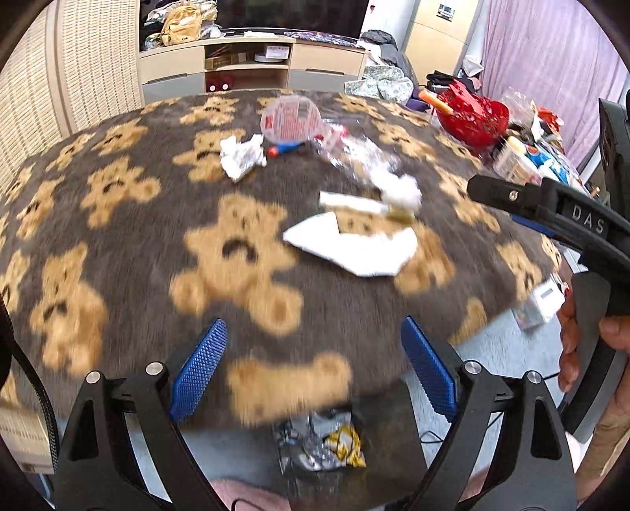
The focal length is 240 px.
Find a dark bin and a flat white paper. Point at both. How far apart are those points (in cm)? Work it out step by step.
Dark bin: at (390, 452), depth ≈ 29.8 cm
Flat white paper: at (354, 246), depth ≈ 19.1 cm
Gap in the image plane ≈ 36.3 cm
Depth gap = 29.8 − 19.1 = 10.7 cm
Distance = √(gap in the image plane² + depth gap²) = √(36.3² + 10.7²) = 37.8 cm
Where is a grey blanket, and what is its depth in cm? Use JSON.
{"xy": [130, 244], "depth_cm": 17.0}
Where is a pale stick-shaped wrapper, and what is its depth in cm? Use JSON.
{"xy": [354, 203], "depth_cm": 23.4}
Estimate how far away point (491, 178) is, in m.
0.12
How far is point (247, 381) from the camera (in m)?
0.13
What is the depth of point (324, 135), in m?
0.25
